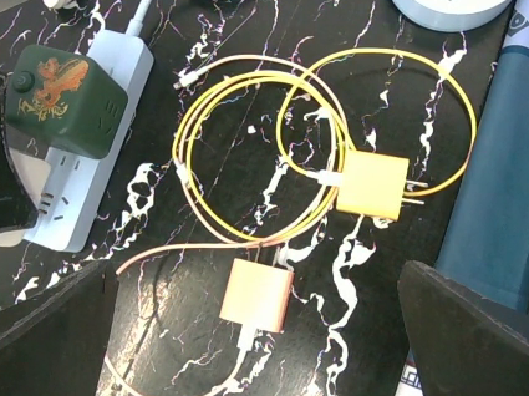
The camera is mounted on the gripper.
> In the camera view, which side of the dark green cube plug at column 65, row 102, left or right, faces toward the gripper?
right
> To approach the dark green cube plug at column 65, row 102 from its side facing toward the gripper, should you come in from the right or left, in the camera's view?
right
